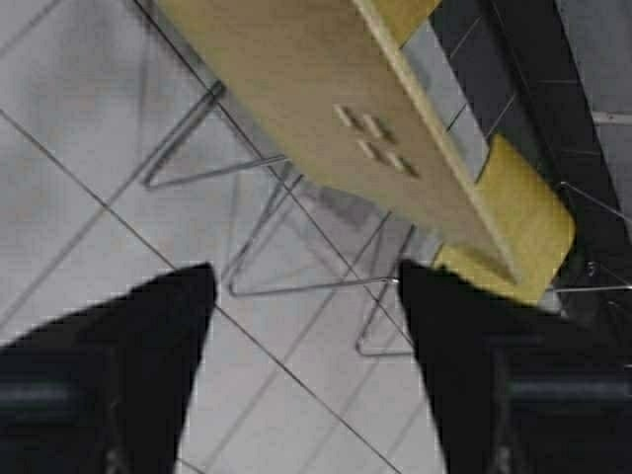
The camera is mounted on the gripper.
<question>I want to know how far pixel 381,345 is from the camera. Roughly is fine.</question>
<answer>The depth is 6 feet.</answer>
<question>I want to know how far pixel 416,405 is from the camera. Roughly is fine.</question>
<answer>The depth is 6 feet.</answer>
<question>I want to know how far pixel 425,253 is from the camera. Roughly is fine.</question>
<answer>The depth is 5 feet.</answer>
